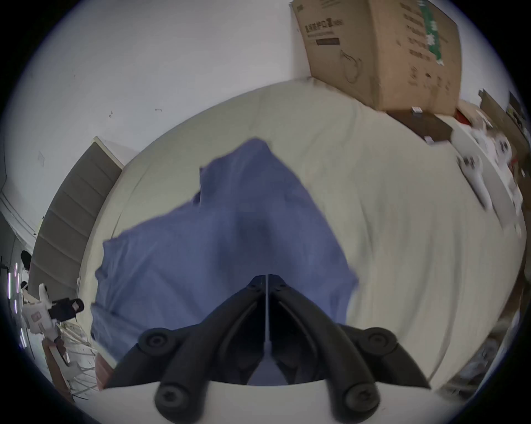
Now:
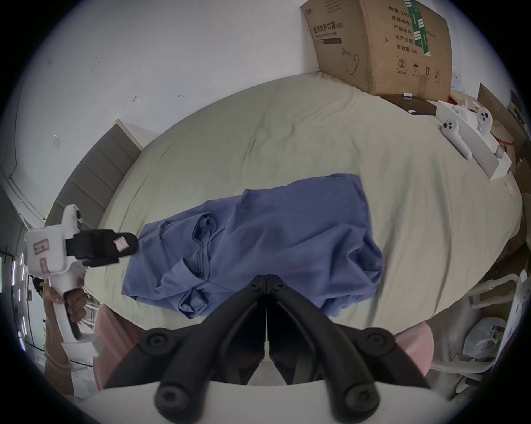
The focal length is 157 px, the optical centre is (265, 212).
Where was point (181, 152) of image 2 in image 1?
[152, 190]
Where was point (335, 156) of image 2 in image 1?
[339, 237]
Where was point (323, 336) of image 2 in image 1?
on the gripper
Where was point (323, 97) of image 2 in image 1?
[320, 117]
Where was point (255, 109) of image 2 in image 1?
[235, 132]
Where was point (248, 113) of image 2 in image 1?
[226, 138]
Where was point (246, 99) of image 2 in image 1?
[227, 115]
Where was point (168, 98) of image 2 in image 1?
[145, 113]
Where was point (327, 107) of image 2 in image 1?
[326, 134]
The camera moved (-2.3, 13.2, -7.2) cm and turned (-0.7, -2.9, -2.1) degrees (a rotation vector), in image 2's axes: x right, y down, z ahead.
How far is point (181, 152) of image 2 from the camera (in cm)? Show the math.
Same point in image 1: (152, 190)
Lens distortion: too large to triangulate
Depth by eye: about 49.1 cm
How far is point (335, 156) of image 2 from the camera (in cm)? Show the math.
Same point in image 1: (339, 237)
Lens distortion: too large to triangulate
Depth by eye: about 24.9 cm
